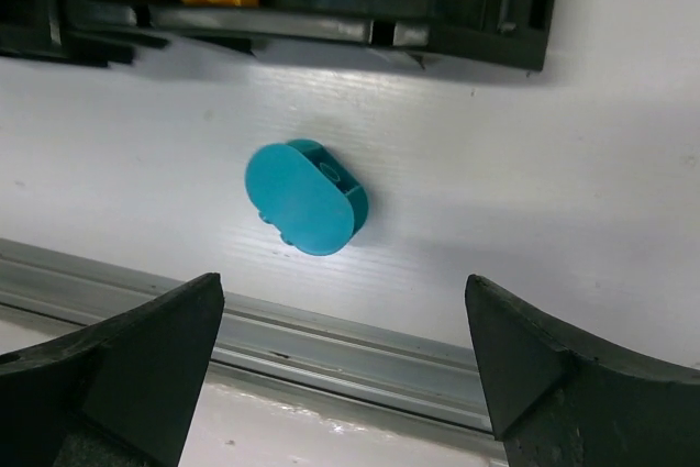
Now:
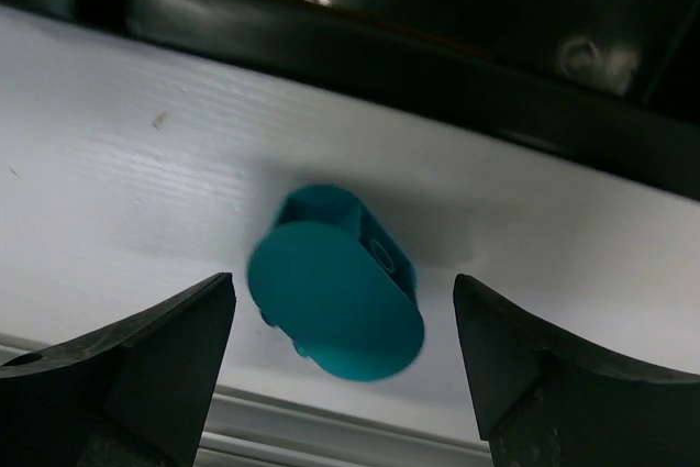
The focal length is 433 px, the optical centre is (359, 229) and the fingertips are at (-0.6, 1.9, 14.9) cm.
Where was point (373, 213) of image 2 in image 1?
[331, 153]
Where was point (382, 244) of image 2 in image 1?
[334, 168]
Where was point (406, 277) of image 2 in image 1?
[350, 188]
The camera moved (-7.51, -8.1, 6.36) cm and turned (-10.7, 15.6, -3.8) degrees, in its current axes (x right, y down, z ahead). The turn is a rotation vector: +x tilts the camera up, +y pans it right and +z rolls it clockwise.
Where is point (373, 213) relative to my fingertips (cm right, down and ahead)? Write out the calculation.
In image 1: (331, 153)
Lens distortion: small
With the camera's turn undone = (331, 153) rotated by (10.7, -15.6, 3.8) degrees = (211, 52)
Parallax in x = 211 − 373 = -162 px
Pixels from centre = 211 − 359 = -148 px
Depth = (focal length × move right − pixels from centre × move ahead) ÷ parallax = (433 × (-7.51) − (-148) × 6.36) ÷ (-162) = (-3251.83 − (-941.28)) ÷ (-162) = -2310.55 ÷ (-162) = 14.3 cm
Right of the camera = (x − centre x) × depth ÷ focal length = (373 − 359) × 14.3 ÷ 433 = 0.5 cm
Down from the camera = (y − centre y) × depth ÷ focal length = (213 − 229) × 14.3 ÷ 433 = -0.5 cm
Offset = (right, down, depth) − fingertips = (0.5, -0.5, 14.3) − (-0.6, 1.9, 14.9) = (1.1, -2.4, -0.6) cm
Between the fingers? no
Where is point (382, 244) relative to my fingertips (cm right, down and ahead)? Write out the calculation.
In image 1: (334, 168)
Lens distortion: small
With the camera's turn undone = (334, 168) rotated by (10.7, -15.6, 3.8) degrees = (214, 70)
Parallax in y = 70 − 244 = -174 px
Pixels from centre = 70 − 229 = -159 px
Depth = (focal length × move down − pixels from centre × move ahead) ÷ parallax = (433 × (-8.1) − (-159) × 6.36) ÷ (-174) = (-3507.3 − (-1011.24)) ÷ (-174) = -2496.06 ÷ (-174) = 14.3 cm
Right of the camera = (x − centre x) × depth ÷ focal length = (382 − 359) × 14.3 ÷ 433 = 0.8 cm
Down from the camera = (y − centre y) × depth ÷ focal length = (244 − 229) × 14.3 ÷ 433 = 0.5 cm
Offset = (right, down, depth) − fingertips = (0.8, 0.5, 14.3) − (-0.6, 1.9, 14.9) = (1.4, -1.4, -0.6) cm
Between the fingers? maybe
